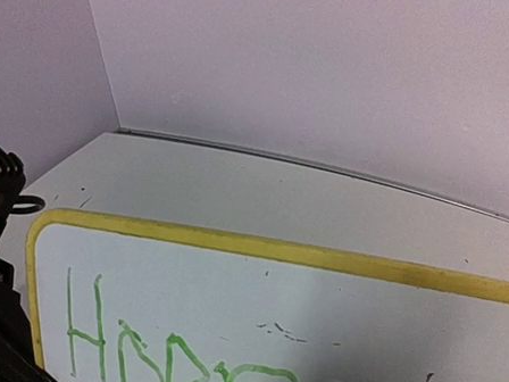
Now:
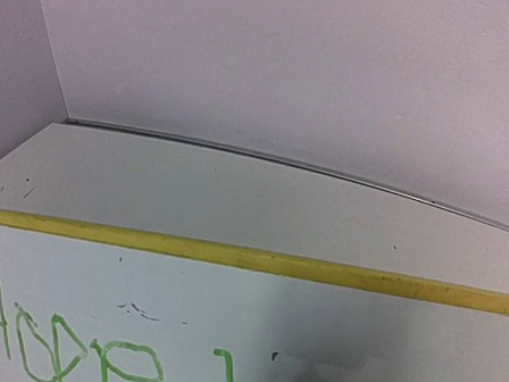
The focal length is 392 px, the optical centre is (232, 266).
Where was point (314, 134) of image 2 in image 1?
[378, 147]
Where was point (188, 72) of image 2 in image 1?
[248, 82]
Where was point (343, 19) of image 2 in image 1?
[409, 30]
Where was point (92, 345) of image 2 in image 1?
[217, 368]
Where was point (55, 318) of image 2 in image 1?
[171, 339]
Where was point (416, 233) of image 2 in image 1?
[484, 248]
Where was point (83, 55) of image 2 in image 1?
[137, 64]
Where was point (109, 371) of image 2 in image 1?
out of view
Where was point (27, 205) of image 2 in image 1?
hidden
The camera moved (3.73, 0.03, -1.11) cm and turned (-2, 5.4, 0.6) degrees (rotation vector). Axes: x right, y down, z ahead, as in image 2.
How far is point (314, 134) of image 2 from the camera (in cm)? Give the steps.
Same point in image 1: (378, 147)
Lens distortion: too large to triangulate
Depth ≈ 52.2 cm
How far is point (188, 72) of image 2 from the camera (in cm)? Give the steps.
Same point in image 1: (248, 82)
Lens distortion: too large to triangulate
Depth ≈ 54.3 cm
